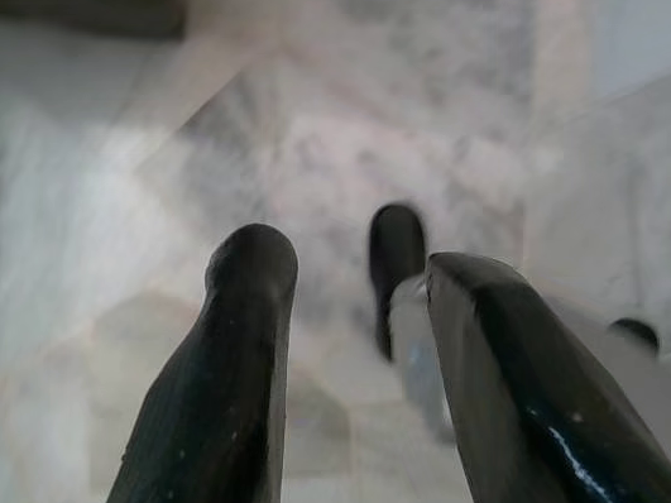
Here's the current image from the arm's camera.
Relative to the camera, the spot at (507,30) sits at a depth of 615 millimetres.
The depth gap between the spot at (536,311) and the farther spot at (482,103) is 549 millimetres.
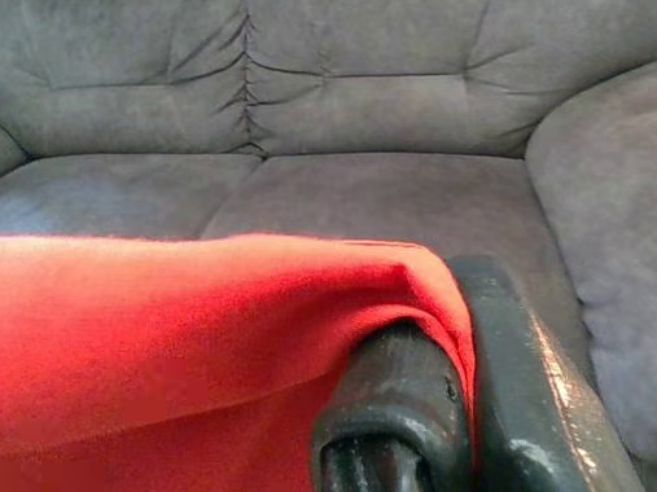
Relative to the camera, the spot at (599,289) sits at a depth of 503 millimetres.
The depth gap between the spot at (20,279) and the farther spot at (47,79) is 891 millimetres.
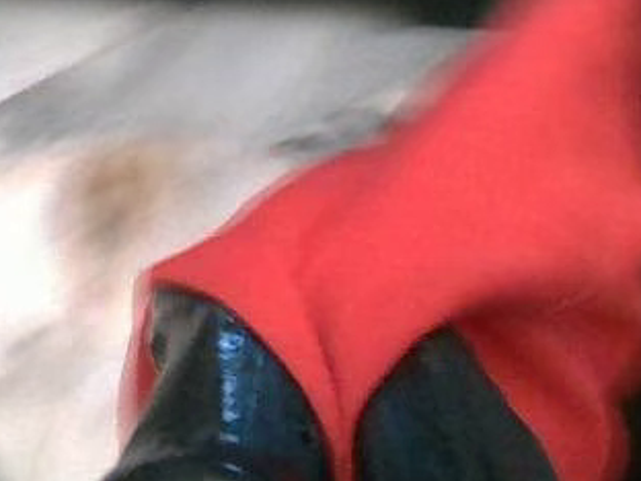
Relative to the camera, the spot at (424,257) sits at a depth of 81 millimetres.
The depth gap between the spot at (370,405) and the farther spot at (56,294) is 803 millimetres.
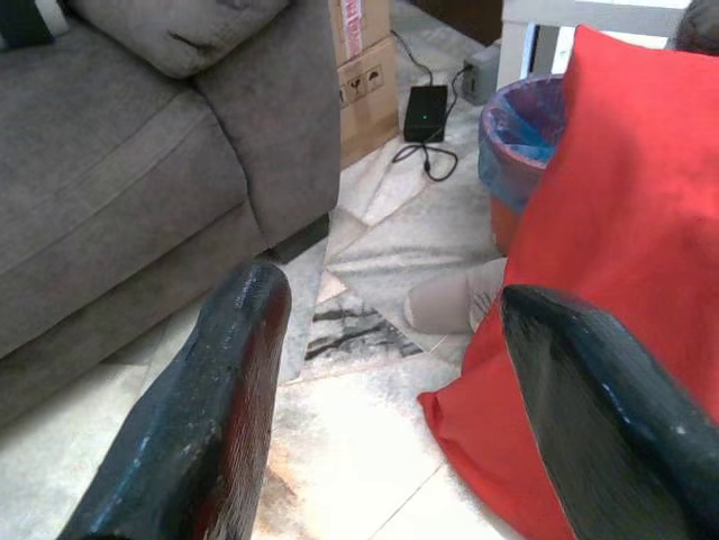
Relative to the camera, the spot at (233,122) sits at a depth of 660 millimetres.
